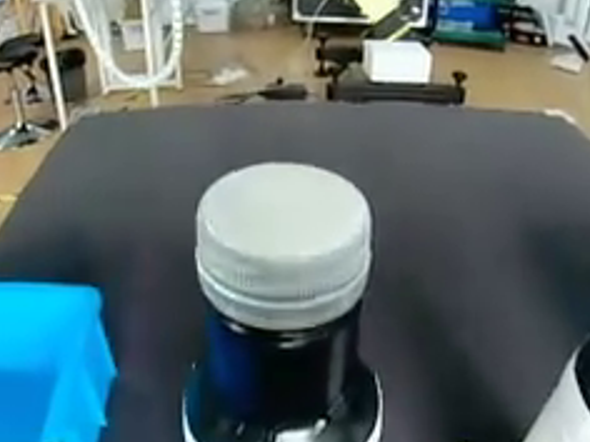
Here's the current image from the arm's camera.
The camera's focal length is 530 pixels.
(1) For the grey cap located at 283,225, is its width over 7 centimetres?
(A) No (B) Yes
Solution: A
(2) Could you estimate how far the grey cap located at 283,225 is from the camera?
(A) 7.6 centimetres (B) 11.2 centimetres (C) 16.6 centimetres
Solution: B
